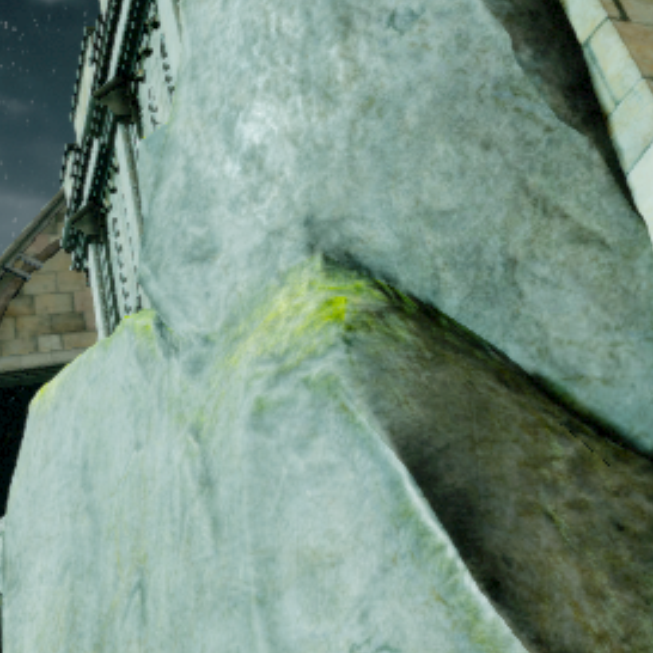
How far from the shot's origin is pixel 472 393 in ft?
8.49

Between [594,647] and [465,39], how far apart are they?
2253mm

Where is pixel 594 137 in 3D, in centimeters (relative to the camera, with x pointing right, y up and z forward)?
(104, 74, 279)

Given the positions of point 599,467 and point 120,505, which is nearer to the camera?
point 599,467

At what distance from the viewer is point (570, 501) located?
7.74 feet

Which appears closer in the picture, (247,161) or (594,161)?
(594,161)

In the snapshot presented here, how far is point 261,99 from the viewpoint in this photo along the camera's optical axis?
3659 mm

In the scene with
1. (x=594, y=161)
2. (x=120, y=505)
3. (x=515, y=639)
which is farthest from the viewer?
(x=120, y=505)

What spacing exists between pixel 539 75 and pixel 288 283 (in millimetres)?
1337

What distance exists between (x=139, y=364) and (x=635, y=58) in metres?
2.69

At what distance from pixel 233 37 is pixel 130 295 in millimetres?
9718

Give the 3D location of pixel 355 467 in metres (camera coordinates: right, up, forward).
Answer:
(0.11, -0.42, 2.48)

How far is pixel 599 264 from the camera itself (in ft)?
8.97

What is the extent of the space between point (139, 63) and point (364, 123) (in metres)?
8.92

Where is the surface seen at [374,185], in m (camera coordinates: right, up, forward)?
(0.20, 0.60, 3.19)

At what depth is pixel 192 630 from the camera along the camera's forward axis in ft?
10.1

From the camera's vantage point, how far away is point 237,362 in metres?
3.12

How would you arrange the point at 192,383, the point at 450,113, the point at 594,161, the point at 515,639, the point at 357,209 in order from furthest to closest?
the point at 192,383, the point at 357,209, the point at 450,113, the point at 594,161, the point at 515,639

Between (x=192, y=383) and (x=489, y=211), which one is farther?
(x=192, y=383)

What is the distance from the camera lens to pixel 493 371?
2.73m

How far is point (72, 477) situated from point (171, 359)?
3.85ft

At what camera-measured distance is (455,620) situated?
2131mm

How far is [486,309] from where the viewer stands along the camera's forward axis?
9.64ft
